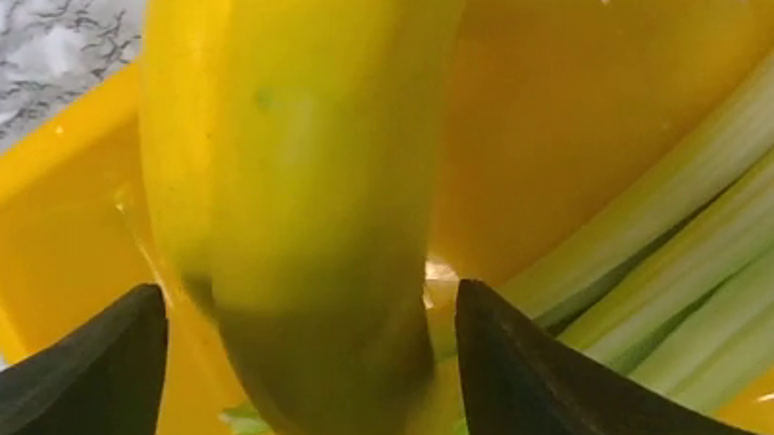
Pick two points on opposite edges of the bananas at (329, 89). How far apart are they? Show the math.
Physical size ≈ 5.2 cm
Endpoints: (138, 62), (441, 106)
Apparent size = √((441 - 138)² + (106 - 62)²) = 306 px
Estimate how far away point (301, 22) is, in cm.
10.2
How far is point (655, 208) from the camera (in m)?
0.18
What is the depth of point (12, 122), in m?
0.28
